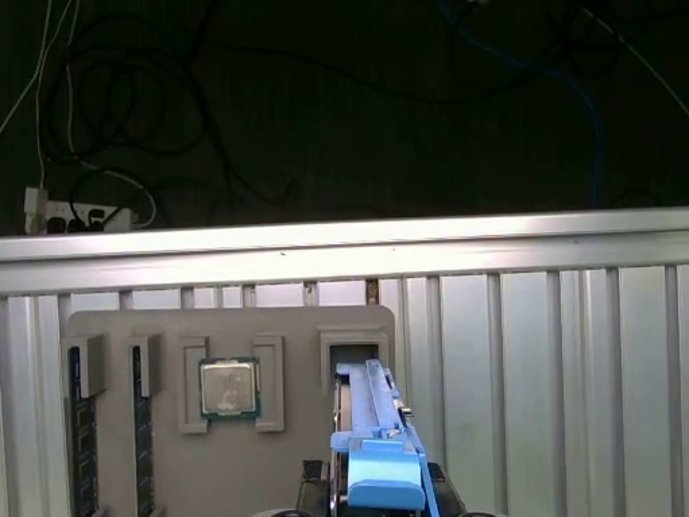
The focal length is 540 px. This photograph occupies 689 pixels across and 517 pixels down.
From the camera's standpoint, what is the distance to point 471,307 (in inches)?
13.79

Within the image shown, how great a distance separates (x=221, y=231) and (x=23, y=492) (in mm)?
214

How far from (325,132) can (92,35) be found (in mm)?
557

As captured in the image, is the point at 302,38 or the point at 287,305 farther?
the point at 302,38

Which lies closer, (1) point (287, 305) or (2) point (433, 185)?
(1) point (287, 305)

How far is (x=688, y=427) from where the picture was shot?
355mm

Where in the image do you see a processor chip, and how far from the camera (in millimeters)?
(229, 388), 321 millimeters

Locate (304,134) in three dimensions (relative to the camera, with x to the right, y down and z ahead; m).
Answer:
(-0.090, -0.274, 1.190)

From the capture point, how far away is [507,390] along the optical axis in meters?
0.350

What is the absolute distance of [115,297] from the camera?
0.341 metres

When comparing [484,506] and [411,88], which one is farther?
[411,88]

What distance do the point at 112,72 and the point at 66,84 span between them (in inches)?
4.14

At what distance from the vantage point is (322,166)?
119.0 cm

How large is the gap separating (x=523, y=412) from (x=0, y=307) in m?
0.350

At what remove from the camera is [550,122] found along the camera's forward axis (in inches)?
47.78

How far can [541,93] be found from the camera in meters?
1.212

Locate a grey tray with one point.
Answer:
(301, 327)

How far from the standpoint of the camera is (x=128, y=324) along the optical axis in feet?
1.089

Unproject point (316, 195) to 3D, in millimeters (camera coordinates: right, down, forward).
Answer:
(-63, -140, 1188)
